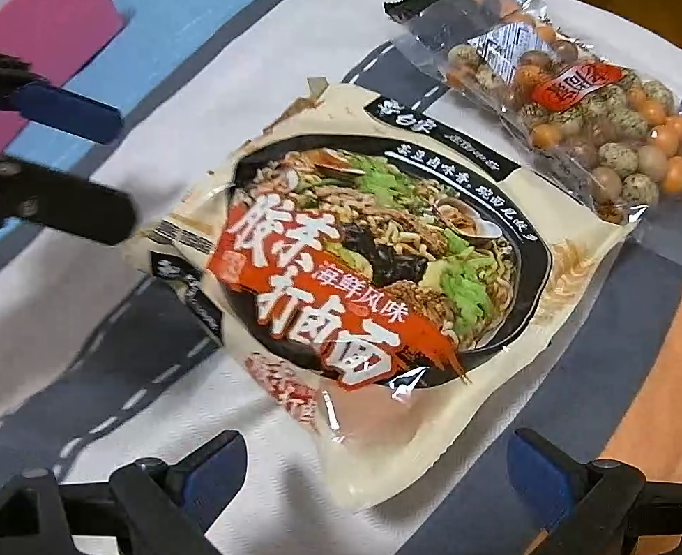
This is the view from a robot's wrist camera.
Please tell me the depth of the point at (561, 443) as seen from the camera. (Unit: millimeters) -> 160 mm
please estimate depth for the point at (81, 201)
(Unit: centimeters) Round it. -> 15 cm
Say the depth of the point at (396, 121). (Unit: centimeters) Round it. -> 22 cm
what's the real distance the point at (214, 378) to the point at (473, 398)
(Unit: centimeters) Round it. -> 11 cm
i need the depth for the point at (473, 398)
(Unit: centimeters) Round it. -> 15 cm
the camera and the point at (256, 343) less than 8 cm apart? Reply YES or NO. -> NO
